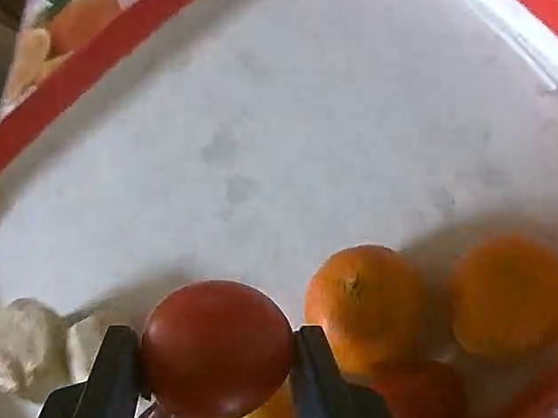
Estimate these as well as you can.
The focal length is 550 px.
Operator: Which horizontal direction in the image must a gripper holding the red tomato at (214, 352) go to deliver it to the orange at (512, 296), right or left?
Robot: right
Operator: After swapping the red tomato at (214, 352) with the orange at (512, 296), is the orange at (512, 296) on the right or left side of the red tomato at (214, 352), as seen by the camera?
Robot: left
